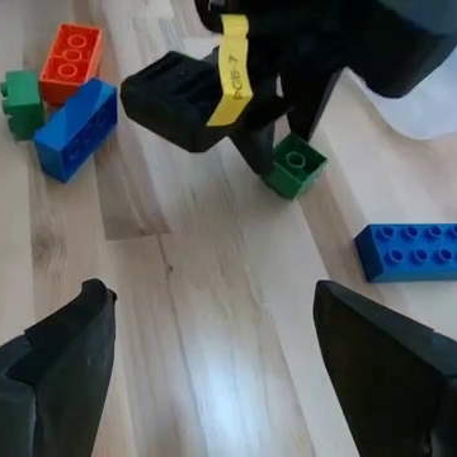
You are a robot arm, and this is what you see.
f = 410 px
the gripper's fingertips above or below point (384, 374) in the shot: above
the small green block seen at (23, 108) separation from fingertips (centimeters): 21.1
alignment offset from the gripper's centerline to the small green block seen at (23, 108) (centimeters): 10.8 left, 3.7 up
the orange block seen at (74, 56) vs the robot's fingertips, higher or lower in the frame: higher
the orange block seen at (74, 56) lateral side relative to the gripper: left
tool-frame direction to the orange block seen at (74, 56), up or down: up
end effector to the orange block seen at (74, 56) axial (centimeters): 23.2
